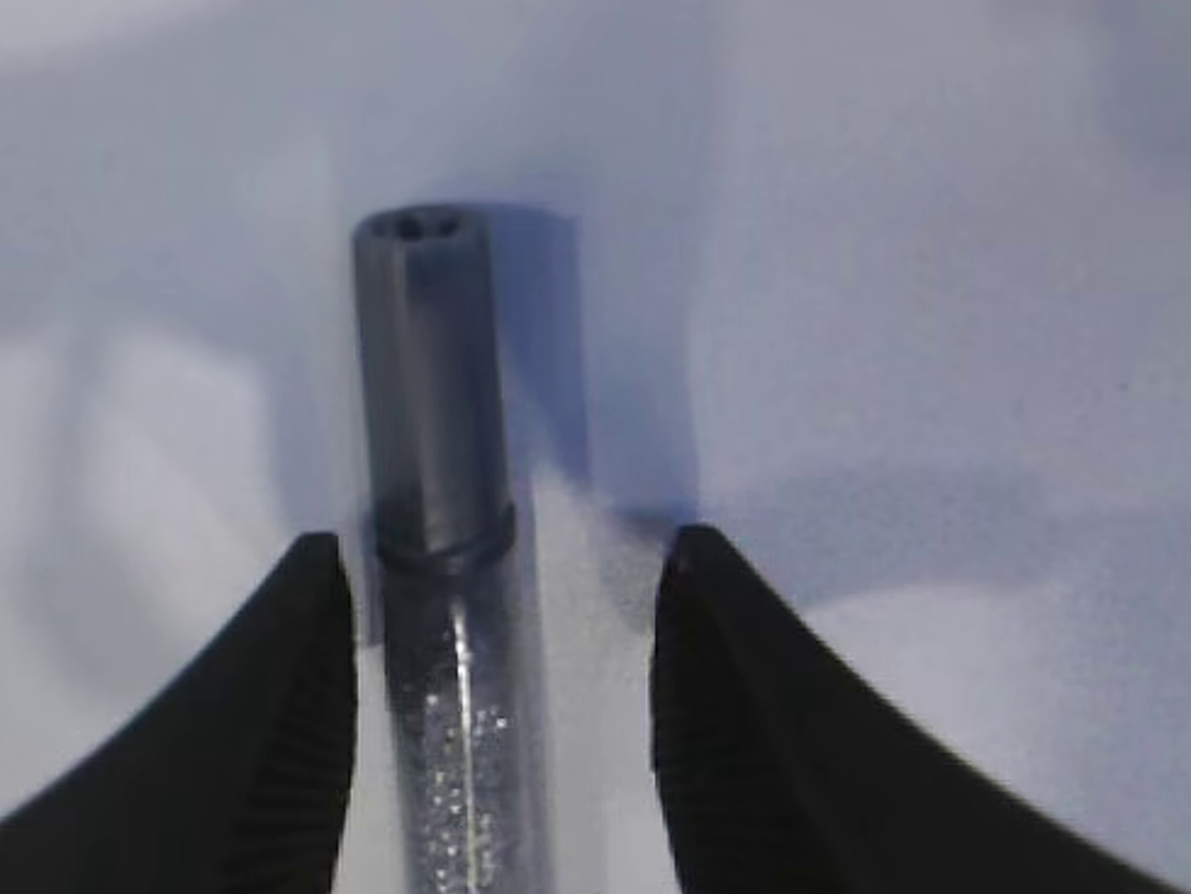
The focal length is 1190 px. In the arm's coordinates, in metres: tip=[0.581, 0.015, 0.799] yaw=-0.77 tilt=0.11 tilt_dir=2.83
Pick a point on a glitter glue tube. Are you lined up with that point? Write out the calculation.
Glitter glue tube: pixel (449, 607)
Going straight down, the gripper lands at: (498, 565)
Offset right in the picture ≈ -0.003 m
Offset up in the picture ≈ 0.006 m (measured in the arm's xy plane; from this camera angle, the point appears below the landing spot)
Picture right, in the arm's axes = (cos(yaw), sin(yaw)) = (cos(-0.77), sin(-0.77)) = (0.718, -0.696)
Picture up, in the arm's axes = (-sin(yaw), cos(yaw)) = (0.696, 0.718)
Move = offset right · picture right + offset up · picture up = -0.003 · (0.718, -0.696) + 0.006 · (0.696, 0.718) = (0.002, 0.006) m
New position = tip + move = (0.581, 0.015) + (0.002, 0.006) = (0.583, 0.021) m
Length of the move = √(0.002² + 0.006²) = 0.006 m
Lined up (within 0.02 m)? 0.006 < 0.02, so yes
